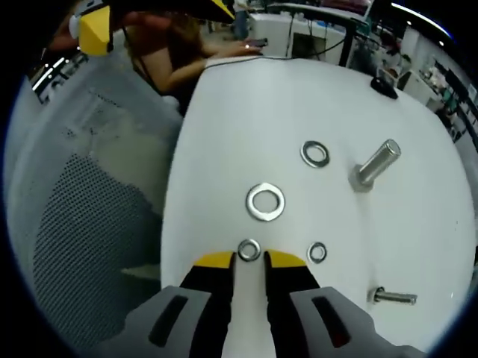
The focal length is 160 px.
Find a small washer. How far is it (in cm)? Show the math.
Location: (249, 250)
Endpoints: (237, 250), (261, 250)
Size in pixels = 261 − 237 = 24 px
Physical size ≈ 2.0 cm
Distance from the camera = focal length × physical size ÷ size in pixels = 160 × 2.0 ÷ 24 = 13.3 cm
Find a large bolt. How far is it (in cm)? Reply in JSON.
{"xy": [373, 165], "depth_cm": 11.3}
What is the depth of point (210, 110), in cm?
20.8
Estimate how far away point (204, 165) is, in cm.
16.6
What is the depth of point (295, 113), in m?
0.20
